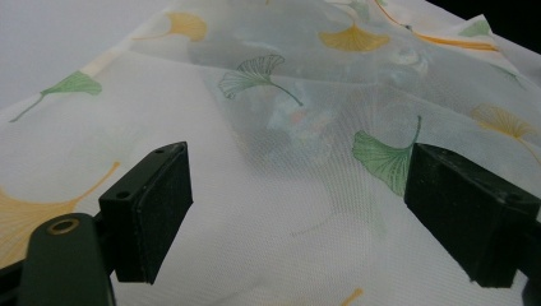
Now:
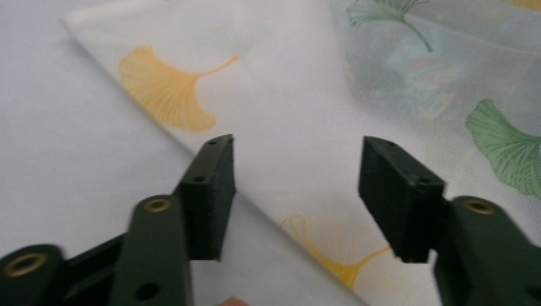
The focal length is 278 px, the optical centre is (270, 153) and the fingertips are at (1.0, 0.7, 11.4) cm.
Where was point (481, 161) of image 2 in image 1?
[378, 184]
